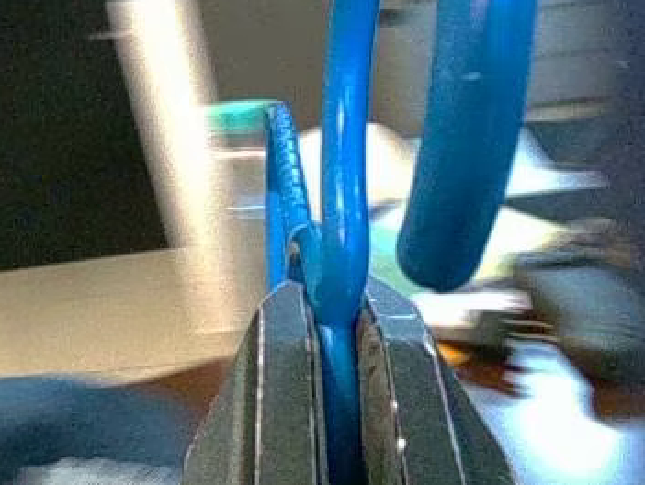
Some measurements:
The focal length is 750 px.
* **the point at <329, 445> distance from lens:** 0.08 meters
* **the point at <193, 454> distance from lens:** 0.08 meters
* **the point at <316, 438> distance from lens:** 0.07 meters
